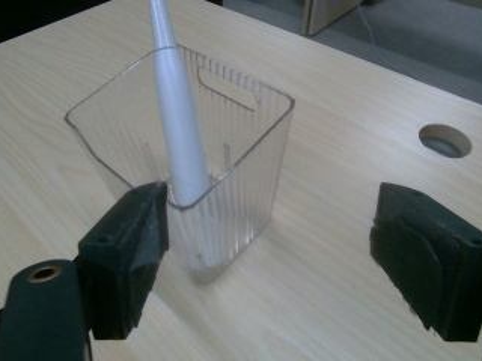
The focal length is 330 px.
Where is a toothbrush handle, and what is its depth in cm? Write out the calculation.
Pixel: (178, 128)
Endpoints: (165, 128), (198, 123)
Apparent size = sqrt((198 - 165)^2 + (128 - 123)^2) = 33 px
Physical size ≈ 2.1 cm
Distance = focal length * physical size / apparent size = 330 * 2.1 / 33 = 21.0 cm
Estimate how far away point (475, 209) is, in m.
0.274
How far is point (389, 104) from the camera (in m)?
0.362
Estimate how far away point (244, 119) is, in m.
0.222
